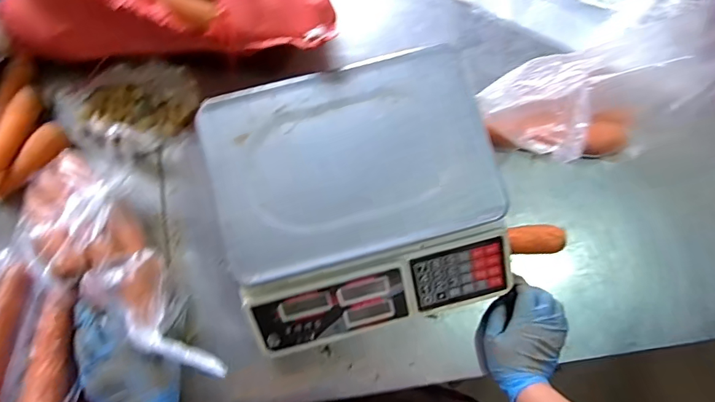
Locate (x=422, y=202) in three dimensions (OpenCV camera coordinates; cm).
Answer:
(7.7, 0.2, 52.8)

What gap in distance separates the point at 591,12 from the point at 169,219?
67.2 centimetres

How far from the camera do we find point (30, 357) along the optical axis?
50.0 centimetres

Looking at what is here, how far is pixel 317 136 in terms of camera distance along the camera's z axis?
1.758ft

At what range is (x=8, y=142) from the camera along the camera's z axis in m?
0.590

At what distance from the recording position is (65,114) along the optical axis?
61.8 cm

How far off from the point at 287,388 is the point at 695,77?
62.5 centimetres

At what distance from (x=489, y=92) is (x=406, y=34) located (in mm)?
190

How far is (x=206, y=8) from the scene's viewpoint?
509mm

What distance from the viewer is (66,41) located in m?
0.531

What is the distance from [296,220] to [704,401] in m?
1.522

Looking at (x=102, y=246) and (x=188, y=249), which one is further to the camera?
(x=188, y=249)

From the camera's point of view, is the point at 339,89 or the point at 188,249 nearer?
the point at 339,89

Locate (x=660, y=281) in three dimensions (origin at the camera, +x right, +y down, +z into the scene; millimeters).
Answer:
(412, 110, 606)

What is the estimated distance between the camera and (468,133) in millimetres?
525

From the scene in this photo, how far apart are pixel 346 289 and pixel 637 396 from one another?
4.413ft

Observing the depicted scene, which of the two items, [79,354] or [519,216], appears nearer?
[79,354]

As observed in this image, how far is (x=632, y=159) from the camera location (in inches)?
23.93

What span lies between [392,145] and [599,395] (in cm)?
139.6

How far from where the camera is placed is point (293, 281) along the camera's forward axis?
20.25 inches

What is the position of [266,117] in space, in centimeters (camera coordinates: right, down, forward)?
(-10.7, -9.9, 52.9)
